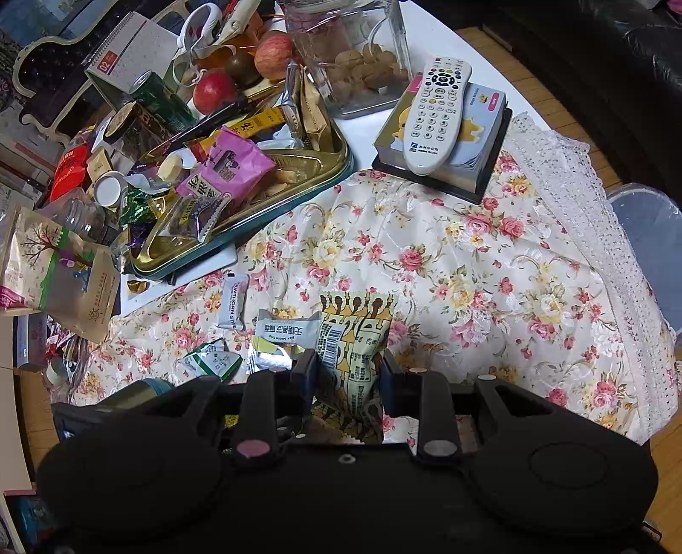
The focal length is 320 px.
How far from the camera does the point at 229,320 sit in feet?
1.05

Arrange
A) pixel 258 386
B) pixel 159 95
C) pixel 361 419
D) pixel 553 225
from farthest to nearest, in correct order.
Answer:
pixel 159 95, pixel 553 225, pixel 361 419, pixel 258 386

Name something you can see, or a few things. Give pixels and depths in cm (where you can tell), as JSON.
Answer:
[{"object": "box", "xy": [477, 140], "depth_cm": 26.7}, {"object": "remote", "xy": [437, 115], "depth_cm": 26.0}, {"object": "yellow patterned snack bag", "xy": [356, 336], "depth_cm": 12.5}, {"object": "paper bag", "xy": [56, 272]}]

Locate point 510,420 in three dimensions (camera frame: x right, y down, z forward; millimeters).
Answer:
(37, 32, 62)

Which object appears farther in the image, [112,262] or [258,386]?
[112,262]

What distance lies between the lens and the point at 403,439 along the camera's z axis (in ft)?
0.83

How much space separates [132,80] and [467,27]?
3.183 feet

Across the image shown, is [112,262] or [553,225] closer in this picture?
[553,225]

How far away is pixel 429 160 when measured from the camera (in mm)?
249

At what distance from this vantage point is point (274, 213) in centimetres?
32.1

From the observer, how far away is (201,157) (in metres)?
0.32

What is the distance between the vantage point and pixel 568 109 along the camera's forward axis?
0.58 metres

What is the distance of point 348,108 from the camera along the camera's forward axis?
356 millimetres

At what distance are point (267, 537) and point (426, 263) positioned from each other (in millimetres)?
274

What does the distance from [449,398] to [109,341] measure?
47.1 centimetres

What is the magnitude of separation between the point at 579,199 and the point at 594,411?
0.683 feet

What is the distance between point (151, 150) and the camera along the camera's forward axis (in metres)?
0.38

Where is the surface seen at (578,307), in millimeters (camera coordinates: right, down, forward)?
(211, 25, 236)
